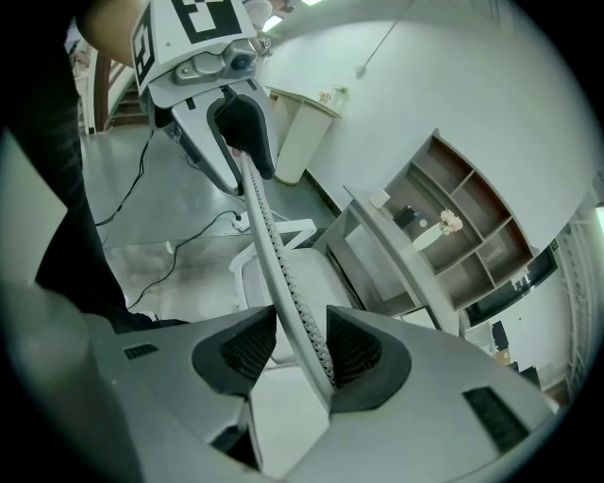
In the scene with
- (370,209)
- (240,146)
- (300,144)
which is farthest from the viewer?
(300,144)

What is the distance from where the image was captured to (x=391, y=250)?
0.583 meters

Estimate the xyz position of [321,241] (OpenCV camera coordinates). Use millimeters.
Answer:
(136, 18, 1022)

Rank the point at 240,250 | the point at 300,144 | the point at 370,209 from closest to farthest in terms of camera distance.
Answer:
the point at 370,209
the point at 240,250
the point at 300,144

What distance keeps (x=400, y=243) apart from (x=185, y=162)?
1561 millimetres

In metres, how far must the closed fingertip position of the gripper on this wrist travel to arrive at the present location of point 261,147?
0.165

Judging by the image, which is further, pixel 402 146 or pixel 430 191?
pixel 402 146

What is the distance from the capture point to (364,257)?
109.7 cm

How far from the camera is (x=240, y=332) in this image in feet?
0.211

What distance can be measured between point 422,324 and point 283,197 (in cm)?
124.8

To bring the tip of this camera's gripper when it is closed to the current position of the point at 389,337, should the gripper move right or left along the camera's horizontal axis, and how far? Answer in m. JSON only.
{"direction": "right", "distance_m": 0.049}

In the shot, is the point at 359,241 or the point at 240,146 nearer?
the point at 240,146

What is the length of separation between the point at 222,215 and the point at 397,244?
0.929 m

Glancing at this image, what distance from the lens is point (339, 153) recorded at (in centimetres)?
121.3

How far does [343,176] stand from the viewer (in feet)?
4.023

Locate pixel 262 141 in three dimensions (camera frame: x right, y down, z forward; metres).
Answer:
(-0.044, -0.108, 0.137)

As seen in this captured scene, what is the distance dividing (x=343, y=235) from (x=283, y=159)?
85.9 centimetres

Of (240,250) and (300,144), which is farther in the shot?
(300,144)

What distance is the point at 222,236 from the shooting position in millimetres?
683

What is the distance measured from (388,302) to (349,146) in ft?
4.309

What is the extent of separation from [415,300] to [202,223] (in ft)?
3.661

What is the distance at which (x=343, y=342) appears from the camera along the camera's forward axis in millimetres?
84

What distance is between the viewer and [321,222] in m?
1.214

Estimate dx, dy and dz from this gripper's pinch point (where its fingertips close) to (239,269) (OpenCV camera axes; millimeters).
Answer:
(-246, 70, 429)

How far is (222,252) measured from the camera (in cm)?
78.0

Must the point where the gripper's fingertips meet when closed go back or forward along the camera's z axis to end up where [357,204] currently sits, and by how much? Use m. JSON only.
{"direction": "forward", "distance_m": 0.601}

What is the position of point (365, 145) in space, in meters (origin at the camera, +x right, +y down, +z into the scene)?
(0.526, -0.774, 1.006)
